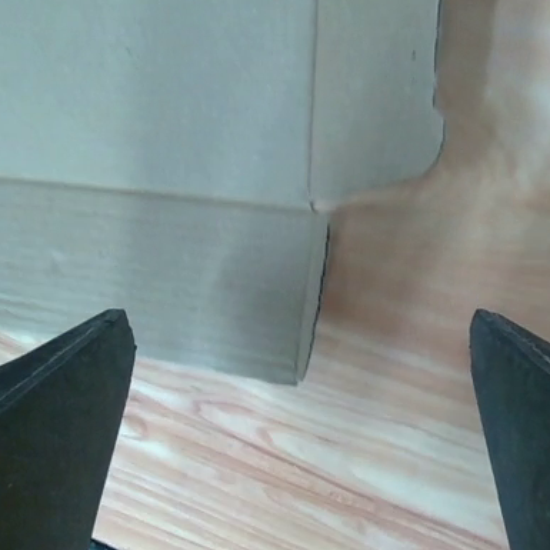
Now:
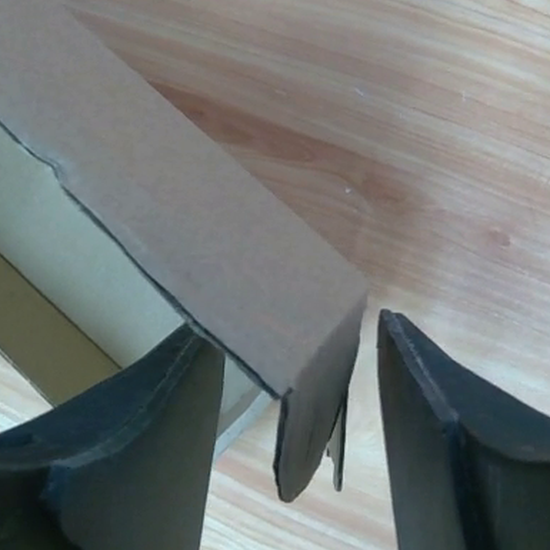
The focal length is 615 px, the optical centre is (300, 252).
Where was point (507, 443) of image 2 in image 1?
on the gripper
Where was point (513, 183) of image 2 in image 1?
out of view
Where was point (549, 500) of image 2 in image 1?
on the gripper
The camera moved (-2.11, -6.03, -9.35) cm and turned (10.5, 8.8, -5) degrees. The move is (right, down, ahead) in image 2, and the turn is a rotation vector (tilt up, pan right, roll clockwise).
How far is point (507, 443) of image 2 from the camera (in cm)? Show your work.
In image 1: it moves with the camera, so can't triangulate
Estimated depth ≈ 6.8 cm
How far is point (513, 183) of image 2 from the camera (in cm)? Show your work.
In image 1: out of view, so can't triangulate
Estimated depth ≈ 24.3 cm
